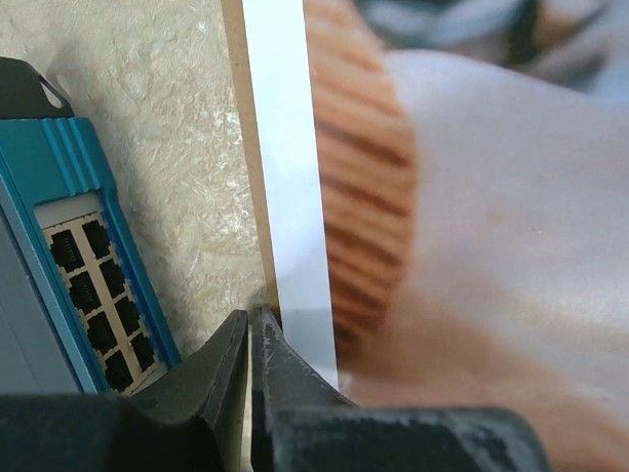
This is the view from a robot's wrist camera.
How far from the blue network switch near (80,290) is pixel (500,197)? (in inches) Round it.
About 5 in
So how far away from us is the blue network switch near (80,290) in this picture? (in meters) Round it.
About 0.13 m
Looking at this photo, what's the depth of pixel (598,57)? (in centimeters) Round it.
About 11 cm
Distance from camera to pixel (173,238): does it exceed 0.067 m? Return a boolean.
True
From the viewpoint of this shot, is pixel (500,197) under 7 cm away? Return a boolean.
False
